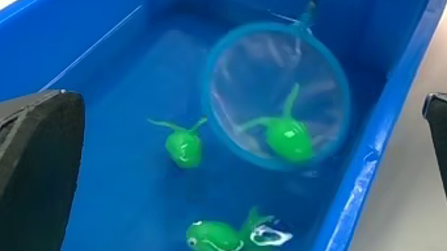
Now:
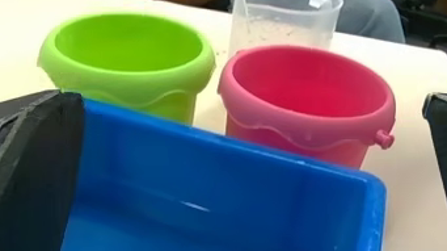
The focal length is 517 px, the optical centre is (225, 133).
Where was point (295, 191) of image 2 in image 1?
out of view
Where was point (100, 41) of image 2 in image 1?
out of view
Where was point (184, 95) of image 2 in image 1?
out of view
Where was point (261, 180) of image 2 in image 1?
out of view
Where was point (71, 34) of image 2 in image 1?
out of view
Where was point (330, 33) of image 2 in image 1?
out of view
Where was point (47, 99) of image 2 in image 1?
on the gripper
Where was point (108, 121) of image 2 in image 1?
out of view
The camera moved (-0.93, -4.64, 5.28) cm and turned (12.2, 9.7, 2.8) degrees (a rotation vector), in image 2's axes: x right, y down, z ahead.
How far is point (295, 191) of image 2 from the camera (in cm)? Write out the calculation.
In image 1: out of view, so can't triangulate
Estimated depth: about 27.7 cm
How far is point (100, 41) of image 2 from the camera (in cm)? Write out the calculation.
In image 1: out of view, so can't triangulate
Estimated depth: about 39.4 cm
